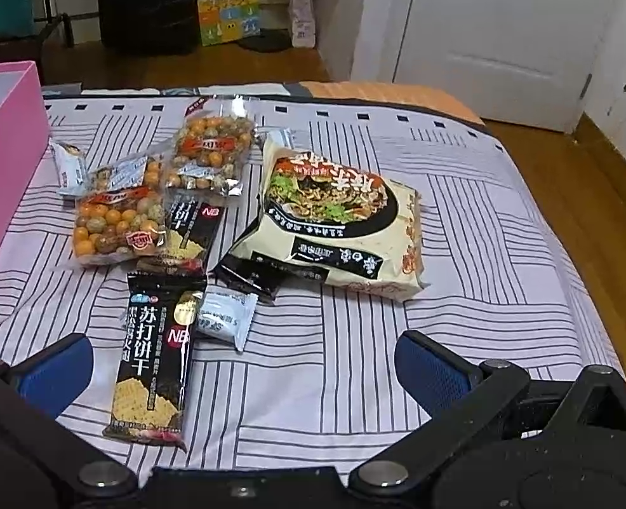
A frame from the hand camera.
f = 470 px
Input: What depth would a depth sensor at the camera report for the spot at pixel (203, 327) in millimeters?
Output: roughly 346 mm
Input: What's the camera depth reading for the spot at pixel (598, 82) in millimeters?
Output: roughly 1531 mm
Input: What's the length of the vector from the spot at pixel (114, 244) to the spot at pixel (480, 229) in millimeters?
Output: roughly 373 mm
Input: which one is more distant the spot at pixel (386, 293) or the spot at pixel (450, 179)
Output: the spot at pixel (450, 179)
Input: How far does the camera sit from the spot at pixel (510, 330) in millimeters?
Output: roughly 413 mm
Input: distance from camera to the spot at pixel (480, 229) in millimeters?
Output: roughly 499 mm
